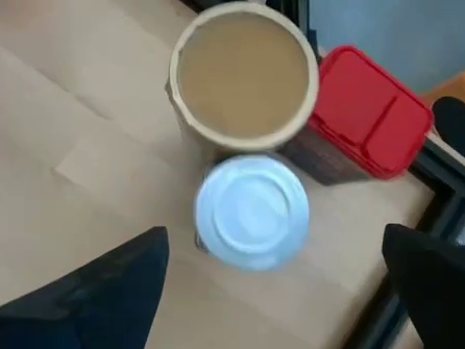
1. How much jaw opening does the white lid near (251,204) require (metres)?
Around 0.043 metres.
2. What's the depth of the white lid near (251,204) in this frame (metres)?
Around 0.128 metres.
